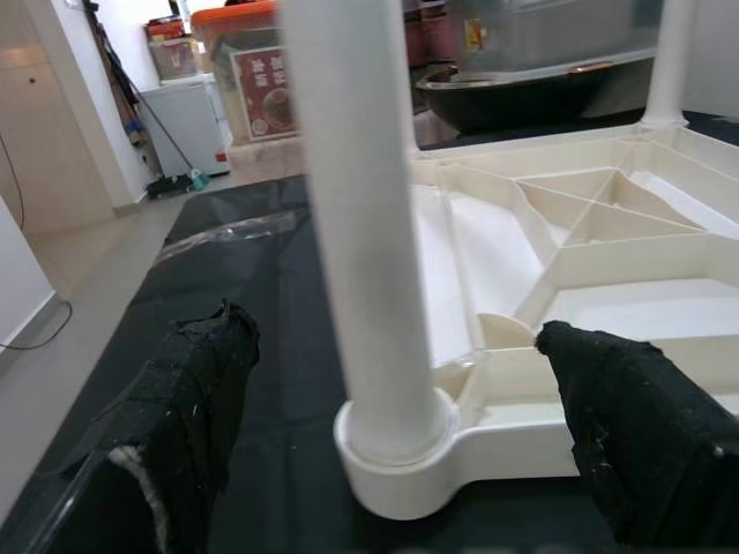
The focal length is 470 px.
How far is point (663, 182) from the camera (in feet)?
1.529

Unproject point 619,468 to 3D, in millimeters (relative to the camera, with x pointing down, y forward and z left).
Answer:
(31, 76, -40)

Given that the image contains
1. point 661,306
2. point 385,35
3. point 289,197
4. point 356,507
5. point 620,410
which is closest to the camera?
point 620,410

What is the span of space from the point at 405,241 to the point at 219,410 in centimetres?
9.3

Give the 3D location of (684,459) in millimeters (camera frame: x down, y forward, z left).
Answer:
(24, 62, -41)

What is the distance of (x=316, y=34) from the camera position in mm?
127

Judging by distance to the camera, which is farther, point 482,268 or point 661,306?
point 482,268

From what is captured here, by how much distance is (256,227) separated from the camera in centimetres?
54.9

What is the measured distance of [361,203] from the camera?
0.482 ft

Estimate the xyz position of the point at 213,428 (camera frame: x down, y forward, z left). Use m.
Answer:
(0.025, 0.077, 0.027)

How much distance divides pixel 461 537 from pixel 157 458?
6.65 inches

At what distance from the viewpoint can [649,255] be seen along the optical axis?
1.031 feet

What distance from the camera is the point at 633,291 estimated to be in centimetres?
31.1

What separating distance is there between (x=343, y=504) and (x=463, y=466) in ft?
0.192

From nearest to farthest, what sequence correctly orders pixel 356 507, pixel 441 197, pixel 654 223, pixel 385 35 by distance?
pixel 385 35, pixel 356 507, pixel 654 223, pixel 441 197

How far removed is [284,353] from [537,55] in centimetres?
64.6

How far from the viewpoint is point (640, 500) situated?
0.232 feet

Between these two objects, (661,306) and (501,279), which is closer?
(661,306)

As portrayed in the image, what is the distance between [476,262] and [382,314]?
0.229 meters

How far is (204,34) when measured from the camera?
970 mm

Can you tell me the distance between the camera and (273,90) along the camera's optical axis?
3.321 ft

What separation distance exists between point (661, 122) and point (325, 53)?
576 millimetres

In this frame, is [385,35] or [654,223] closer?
[385,35]
